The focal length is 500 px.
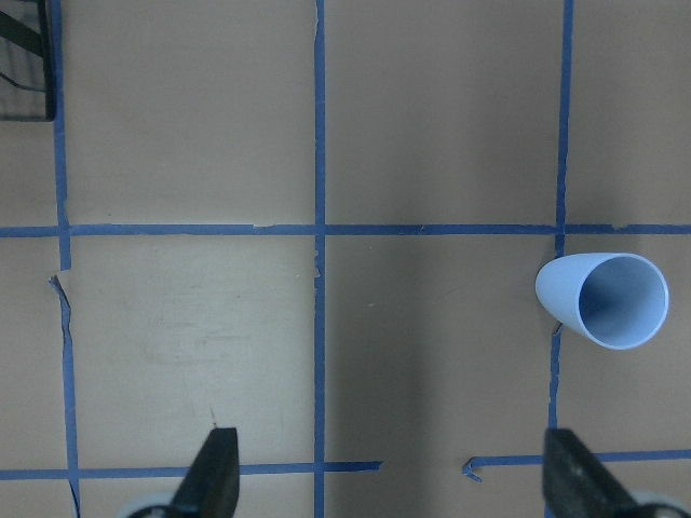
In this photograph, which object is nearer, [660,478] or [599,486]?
[599,486]

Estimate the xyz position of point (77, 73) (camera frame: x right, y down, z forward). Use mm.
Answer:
(-250, -172, 460)

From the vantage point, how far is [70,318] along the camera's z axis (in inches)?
18.74

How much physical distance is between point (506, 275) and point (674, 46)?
0.282m

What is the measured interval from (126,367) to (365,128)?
32.5 centimetres

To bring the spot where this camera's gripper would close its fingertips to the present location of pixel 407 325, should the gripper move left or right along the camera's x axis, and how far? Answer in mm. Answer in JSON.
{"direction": "right", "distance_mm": 47}

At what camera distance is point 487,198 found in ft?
1.621

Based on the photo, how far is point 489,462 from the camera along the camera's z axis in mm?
513

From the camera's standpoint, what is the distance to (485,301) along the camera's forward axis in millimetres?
502

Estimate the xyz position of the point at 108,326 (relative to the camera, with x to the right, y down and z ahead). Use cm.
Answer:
(-22.9, 6.3, 47.9)

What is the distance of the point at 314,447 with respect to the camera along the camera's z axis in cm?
50.1

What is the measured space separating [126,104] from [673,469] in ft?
2.183

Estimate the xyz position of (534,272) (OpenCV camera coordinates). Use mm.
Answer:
(188, 12, 503)

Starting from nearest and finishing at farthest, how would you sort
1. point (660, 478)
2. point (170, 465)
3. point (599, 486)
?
point (599, 486)
point (170, 465)
point (660, 478)

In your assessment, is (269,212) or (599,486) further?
(269,212)

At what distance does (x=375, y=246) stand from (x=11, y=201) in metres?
0.343

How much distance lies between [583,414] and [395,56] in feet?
1.339

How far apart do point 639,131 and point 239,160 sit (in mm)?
397

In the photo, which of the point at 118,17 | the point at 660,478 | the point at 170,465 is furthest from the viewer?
the point at 660,478

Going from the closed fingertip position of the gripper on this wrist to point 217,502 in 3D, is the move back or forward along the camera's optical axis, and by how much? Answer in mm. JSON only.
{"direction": "back", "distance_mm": 36}

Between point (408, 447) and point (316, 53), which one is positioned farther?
point (408, 447)

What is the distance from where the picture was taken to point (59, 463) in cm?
48.6

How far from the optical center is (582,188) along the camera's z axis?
0.500 meters

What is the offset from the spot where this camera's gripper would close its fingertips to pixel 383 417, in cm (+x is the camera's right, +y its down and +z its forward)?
(2.3, 10.0, 34.3)

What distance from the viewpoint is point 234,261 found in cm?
48.2

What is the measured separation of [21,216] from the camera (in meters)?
0.465

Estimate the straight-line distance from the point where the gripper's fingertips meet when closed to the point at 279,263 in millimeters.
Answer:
339
